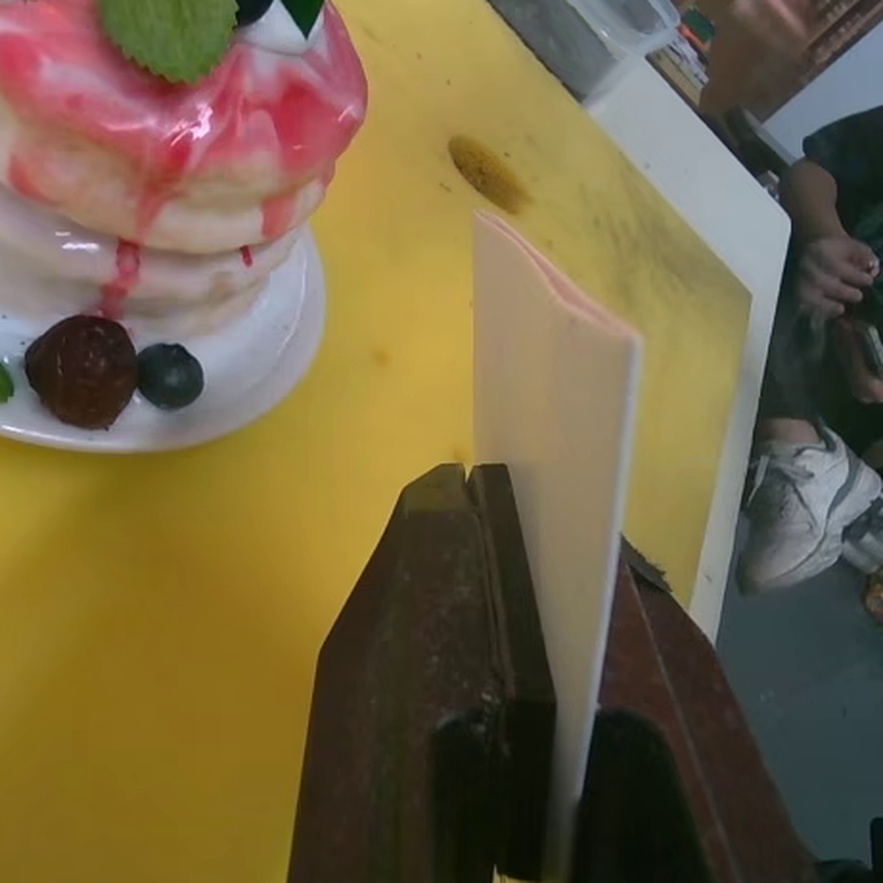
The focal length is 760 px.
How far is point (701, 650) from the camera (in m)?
0.065
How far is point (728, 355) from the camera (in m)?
0.361
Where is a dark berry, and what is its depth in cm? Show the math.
Location: (169, 370)
Edges: (138, 377), (203, 377)
Apparent size = 203 - 138 = 65 px
Physical size: about 1.1 cm
Depth = focal length * physical size / apparent size = 760 * 1.1 / 65 = 12.9 cm
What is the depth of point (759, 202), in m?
0.575
